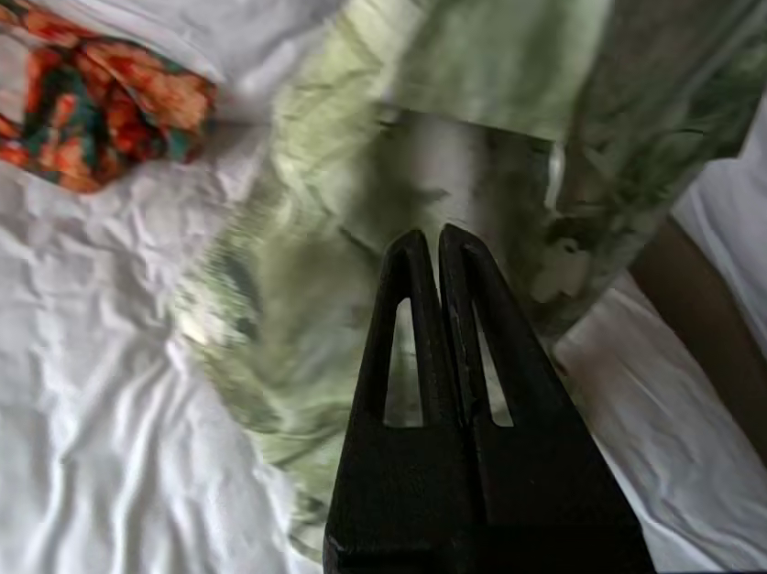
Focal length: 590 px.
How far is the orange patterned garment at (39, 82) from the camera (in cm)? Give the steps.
Physical span ~ 21.1 cm
Edges: (9, 161), (64, 19)
Span in pixels = sqrt((64 - 9)**2 + (161 - 19)**2) = 152 px
Distance from the camera = focal length * physical span / span in pixels = 590 * 21.1 / 152 = 81.9 cm
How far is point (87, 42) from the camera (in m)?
0.791
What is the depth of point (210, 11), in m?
0.823
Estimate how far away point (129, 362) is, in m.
0.637
